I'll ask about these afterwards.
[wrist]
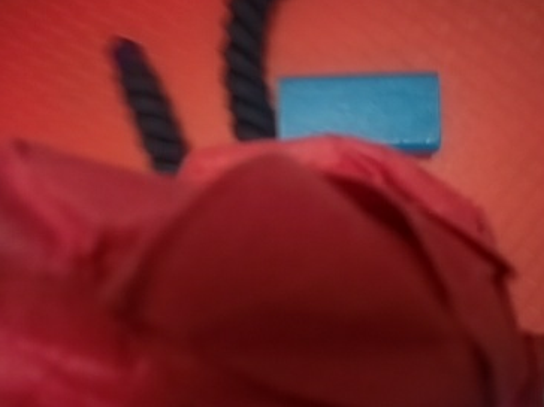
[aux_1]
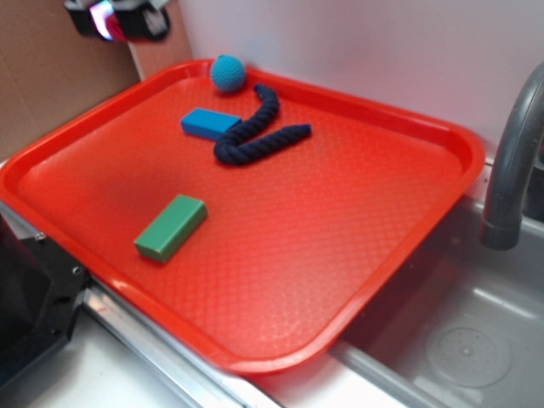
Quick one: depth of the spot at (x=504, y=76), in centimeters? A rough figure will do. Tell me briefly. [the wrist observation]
The depth at the spot at (x=504, y=76) is 20 cm.

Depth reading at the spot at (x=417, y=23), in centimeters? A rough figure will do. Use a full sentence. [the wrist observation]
The estimated depth of the spot at (x=417, y=23) from the camera is 20 cm.

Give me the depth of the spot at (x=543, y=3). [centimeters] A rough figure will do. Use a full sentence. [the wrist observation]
The camera sees the spot at (x=543, y=3) at a depth of 20 cm.

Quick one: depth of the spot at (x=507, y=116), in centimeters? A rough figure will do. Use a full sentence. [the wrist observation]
Along the camera's viewing axis, the spot at (x=507, y=116) is 20 cm out.

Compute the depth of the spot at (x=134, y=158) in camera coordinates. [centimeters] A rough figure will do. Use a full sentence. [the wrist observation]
Seen from the camera, the spot at (x=134, y=158) lies at a depth of 22 cm.

